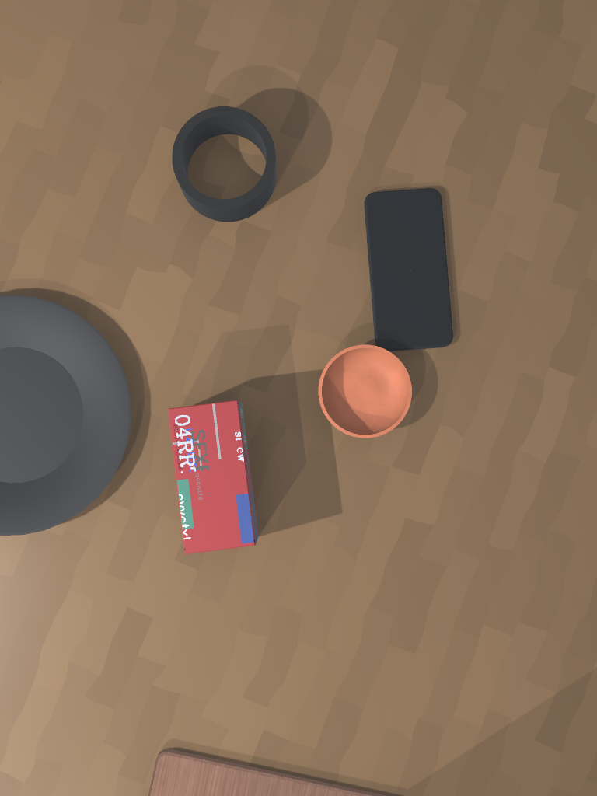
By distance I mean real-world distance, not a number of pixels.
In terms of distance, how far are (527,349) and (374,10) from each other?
35.5 cm

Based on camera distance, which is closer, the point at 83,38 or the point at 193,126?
the point at 193,126

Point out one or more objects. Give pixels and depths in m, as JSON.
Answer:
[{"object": "phone", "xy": [408, 270], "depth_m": 0.830}]

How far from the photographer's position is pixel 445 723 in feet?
2.680

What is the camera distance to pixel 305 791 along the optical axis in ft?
2.629

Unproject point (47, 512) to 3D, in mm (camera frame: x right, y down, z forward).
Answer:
(-228, 104, 810)

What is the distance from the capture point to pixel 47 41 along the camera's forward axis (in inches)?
33.37

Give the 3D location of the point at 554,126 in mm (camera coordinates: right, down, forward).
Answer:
(244, -258, 847)

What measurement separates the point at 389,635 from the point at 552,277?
0.367 metres

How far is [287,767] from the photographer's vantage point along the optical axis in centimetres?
81.4

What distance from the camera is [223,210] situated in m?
0.798

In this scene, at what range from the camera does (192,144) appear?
824mm

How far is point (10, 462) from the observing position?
0.823 metres

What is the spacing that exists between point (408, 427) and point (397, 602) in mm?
161

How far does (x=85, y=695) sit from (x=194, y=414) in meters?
0.285

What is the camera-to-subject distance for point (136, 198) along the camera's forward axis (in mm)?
840
